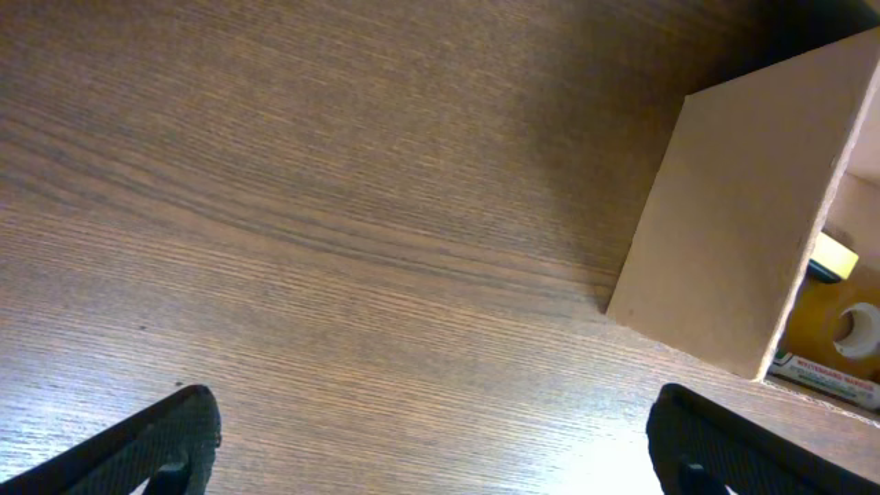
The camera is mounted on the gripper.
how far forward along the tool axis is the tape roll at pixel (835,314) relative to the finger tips Roughly 16 cm.
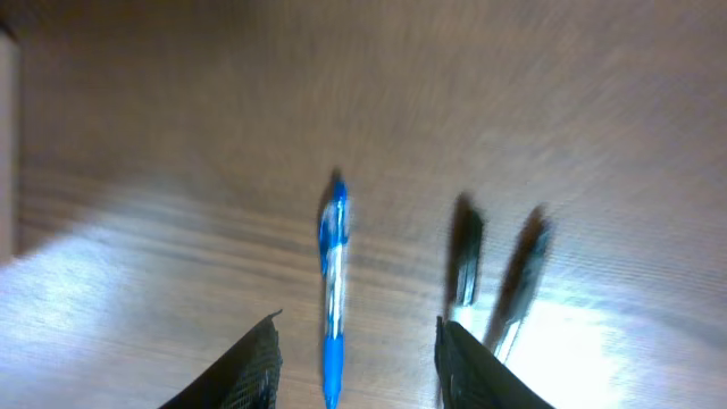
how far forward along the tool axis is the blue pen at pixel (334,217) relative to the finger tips Roughly 11 cm.
